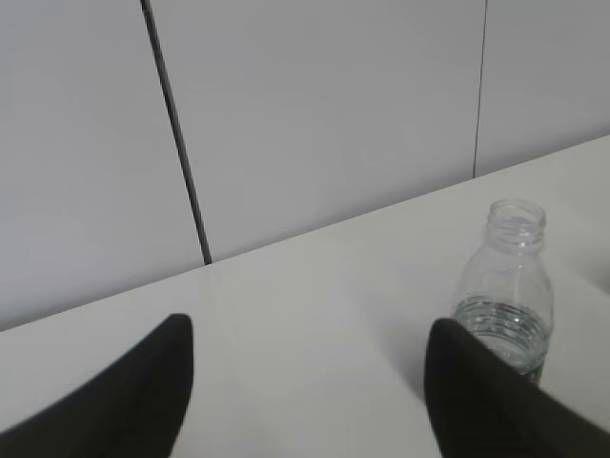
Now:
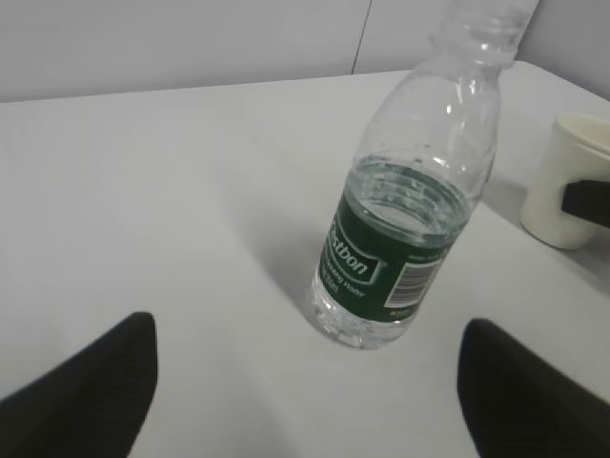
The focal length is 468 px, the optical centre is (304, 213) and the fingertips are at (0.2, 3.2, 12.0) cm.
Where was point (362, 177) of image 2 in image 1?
[465, 315]
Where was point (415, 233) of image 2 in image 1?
[515, 356]
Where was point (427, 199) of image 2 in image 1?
[521, 329]
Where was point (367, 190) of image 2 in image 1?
[472, 324]
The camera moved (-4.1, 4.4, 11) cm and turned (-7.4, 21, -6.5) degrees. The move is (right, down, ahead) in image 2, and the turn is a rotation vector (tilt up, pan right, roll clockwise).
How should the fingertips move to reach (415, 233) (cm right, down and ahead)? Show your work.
Match in image 1: (515, 356)
Lens distortion: small
Without the rotation = (515, 356) rotated by (7.4, -21, 6.5) degrees = (316, 294)
Disparity in x = 316 − 415 = -99 px
Pixels from centre = 316 − 304 = 12 px
Depth = (focal length × move right − pixels from centre × move ahead) / disparity = (468 × (-4.1) − 12 × 11) / (-99) = (-1918.8 − 132) / (-99) = -2050.8 / (-99) = 20.7 cm
Right of the camera = (x − centre x) × depth / focal length = (415 − 304) × 20.7 / 468 = 4.9 cm
Down from the camera = (y − centre y) × depth / focal length = (233 − 213) × 20.7 / 468 = 0.9 cm
From the fingertips = (right, down, depth) − fingertips = (4.9, 0.9, 20.7) − (0.2, 3.2, 12.0) = (4.7, -2.3, 8.7) cm
Between the fingers? no
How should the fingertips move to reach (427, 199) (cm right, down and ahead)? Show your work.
Match in image 1: (521, 329)
Lens distortion: small
Without the rotation = (521, 329) rotated by (7.4, -21, 6.5) degrees = (324, 271)
Disparity in x = 324 − 427 = -103 px
Pixels from centre = 324 − 304 = 20 px
Depth = (focal length × move right − pixels from centre × move ahead) / disparity = (468 × (-4.1) − 20 × 11) / (-103) = (-1918.8 − 220) / (-103) = -2138.8 / (-103) = 20.8 cm
Right of the camera = (x − centre x) × depth / focal length = (427 − 304) × 20.8 / 468 = 5.5 cm
Down from the camera = (y − centre y) × depth / focal length = (199 − 213) × 20.8 / 468 = -0.6 cm
From the fingertips = (right, down, depth) − fingertips = (5.5, -0.6, 20.8) − (0.2, 3.2, 12.0) = (5.3, -3.8, 8.8) cm
Between the fingers? no
